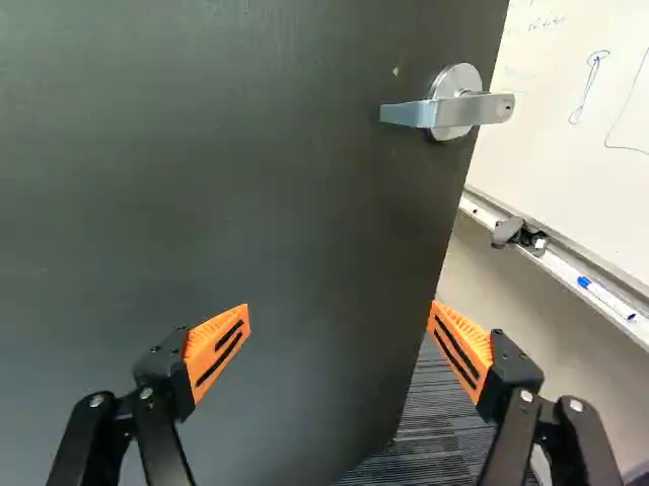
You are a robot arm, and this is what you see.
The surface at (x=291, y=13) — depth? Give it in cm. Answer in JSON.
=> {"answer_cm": 18.7}
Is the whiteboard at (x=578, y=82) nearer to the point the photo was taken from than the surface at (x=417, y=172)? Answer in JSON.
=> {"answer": false}
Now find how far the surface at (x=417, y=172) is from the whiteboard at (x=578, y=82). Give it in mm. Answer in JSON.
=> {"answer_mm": 580}
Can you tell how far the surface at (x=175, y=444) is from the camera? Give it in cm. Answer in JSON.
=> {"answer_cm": 8.5}
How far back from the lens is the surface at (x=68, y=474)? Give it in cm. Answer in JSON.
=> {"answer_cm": 7.3}
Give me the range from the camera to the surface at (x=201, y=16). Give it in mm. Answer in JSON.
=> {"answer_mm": 166}
